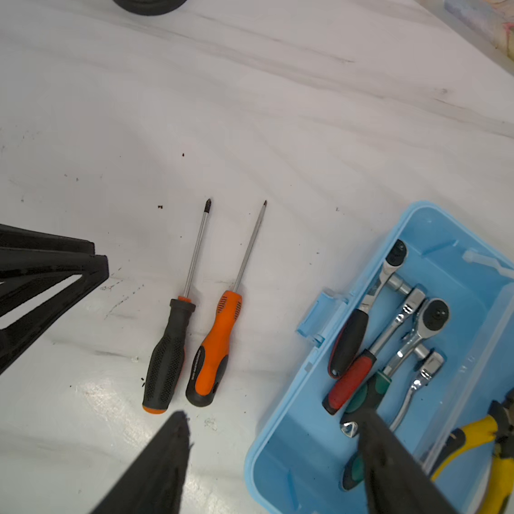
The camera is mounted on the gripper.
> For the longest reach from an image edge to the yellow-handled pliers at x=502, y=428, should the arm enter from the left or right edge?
Left
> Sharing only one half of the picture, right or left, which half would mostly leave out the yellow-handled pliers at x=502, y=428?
Left
